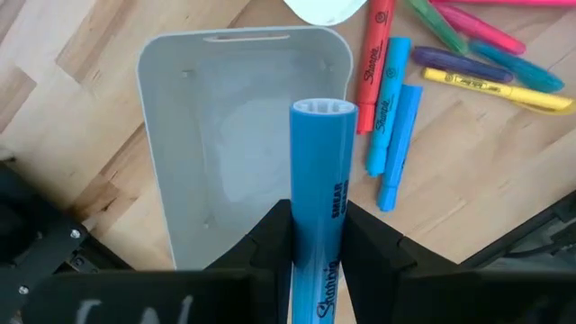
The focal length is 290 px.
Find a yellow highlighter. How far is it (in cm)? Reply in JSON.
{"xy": [546, 103], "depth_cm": 24.8}
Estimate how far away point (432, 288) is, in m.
0.047
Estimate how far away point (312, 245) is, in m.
0.088
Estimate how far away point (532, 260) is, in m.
0.294
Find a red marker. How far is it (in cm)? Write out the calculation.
Position in the image: (369, 72)
Endpoints: (361, 64), (383, 68)
Span in the image = √((383 − 361)² + (68 − 64)²) = 22 px
Physical span ≈ 1.8 cm
Depth = focal length × physical span ÷ span in the image = 290 × 1.8 ÷ 22 = 23.7 cm
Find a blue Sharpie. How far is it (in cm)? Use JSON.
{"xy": [322, 117], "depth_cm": 7.3}
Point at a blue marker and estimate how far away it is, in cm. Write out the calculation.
Position in the image: (399, 43)
Endpoints: (374, 175), (400, 37)
Span in the image = √((400 − 374)² + (175 − 37)²) = 140 px
Physical span ≈ 11.9 cm
Depth = focal length × physical span ÷ span in the image = 290 × 11.9 ÷ 140 = 24.6 cm
